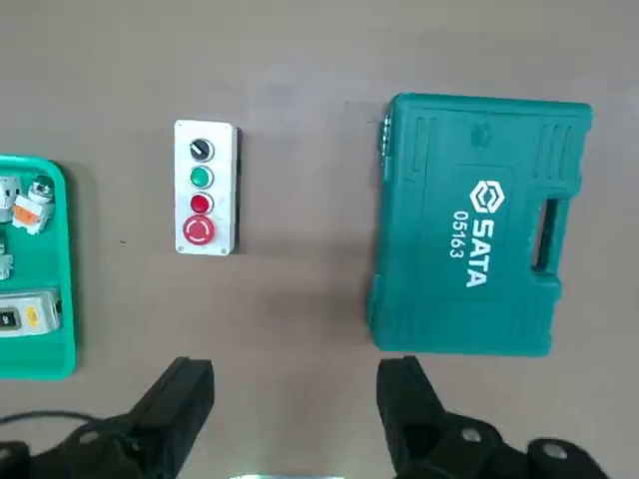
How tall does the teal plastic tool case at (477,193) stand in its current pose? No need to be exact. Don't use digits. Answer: seven centimetres
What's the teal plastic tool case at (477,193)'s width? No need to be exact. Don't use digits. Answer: twenty-six centimetres
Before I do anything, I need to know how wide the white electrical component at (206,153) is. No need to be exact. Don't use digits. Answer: eight centimetres
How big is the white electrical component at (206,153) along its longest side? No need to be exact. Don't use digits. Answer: seventeen centimetres
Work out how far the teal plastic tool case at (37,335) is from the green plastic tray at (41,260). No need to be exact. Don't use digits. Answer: twelve centimetres
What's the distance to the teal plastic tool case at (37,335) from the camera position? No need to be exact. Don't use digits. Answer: fifty-nine centimetres
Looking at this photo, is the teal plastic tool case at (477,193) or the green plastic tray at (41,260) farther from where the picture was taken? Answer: the green plastic tray
